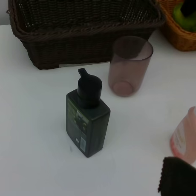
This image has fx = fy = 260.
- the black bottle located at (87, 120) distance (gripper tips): 22 cm
